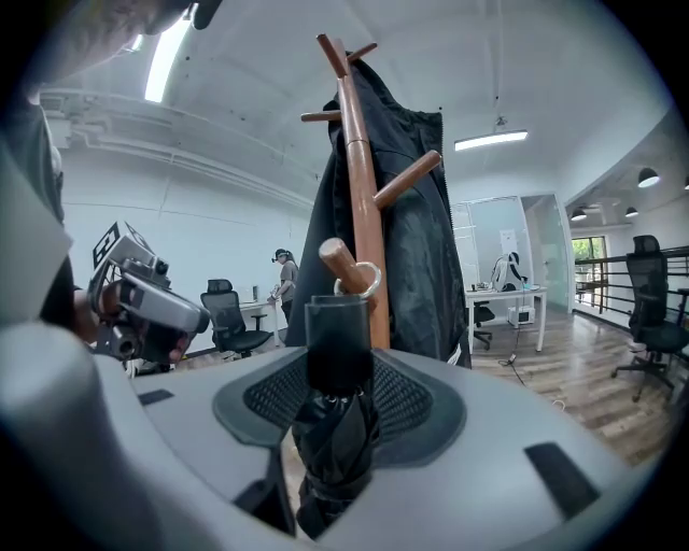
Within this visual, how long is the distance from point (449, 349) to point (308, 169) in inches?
145.80

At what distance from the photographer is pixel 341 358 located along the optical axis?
90 millimetres

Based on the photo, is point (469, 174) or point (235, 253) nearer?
point (235, 253)

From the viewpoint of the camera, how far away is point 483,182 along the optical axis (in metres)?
2.635

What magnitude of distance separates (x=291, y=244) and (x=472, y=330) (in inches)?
144.58

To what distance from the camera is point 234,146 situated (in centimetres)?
201.4

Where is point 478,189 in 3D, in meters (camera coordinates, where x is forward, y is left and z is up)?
(2.727, -2.901, 1.792)

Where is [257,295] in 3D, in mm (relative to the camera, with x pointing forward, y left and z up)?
(2347, 1355, -360)

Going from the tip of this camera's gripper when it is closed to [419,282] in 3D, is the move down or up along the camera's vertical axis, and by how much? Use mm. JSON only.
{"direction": "up", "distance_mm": 42}

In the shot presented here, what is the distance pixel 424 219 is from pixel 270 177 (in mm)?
3381

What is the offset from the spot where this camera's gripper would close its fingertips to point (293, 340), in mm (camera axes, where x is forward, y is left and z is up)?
(175, 88, -74)

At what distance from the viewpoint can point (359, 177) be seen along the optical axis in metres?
0.180

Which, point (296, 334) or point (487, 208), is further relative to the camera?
point (487, 208)

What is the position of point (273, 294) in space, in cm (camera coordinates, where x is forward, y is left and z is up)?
(244.0, 112.0, -34.9)

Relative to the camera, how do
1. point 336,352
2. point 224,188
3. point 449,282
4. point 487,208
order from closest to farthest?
point 336,352 < point 449,282 < point 224,188 < point 487,208

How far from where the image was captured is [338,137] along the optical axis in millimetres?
206

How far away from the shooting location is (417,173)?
0.157m

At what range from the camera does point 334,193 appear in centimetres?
22.0

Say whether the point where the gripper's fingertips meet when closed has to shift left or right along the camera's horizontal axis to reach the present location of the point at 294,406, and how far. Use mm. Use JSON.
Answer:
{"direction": "left", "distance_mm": 22}

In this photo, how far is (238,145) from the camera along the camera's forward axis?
2.010 m

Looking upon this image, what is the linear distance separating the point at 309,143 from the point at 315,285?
11.577 ft

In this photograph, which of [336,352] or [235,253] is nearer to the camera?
[336,352]

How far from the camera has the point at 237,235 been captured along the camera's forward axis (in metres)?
2.421

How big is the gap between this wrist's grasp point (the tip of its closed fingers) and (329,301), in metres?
0.039

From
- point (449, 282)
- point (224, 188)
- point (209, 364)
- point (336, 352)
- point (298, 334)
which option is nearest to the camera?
point (336, 352)

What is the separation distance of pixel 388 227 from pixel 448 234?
8.4 centimetres

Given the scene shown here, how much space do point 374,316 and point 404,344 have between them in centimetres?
4.7
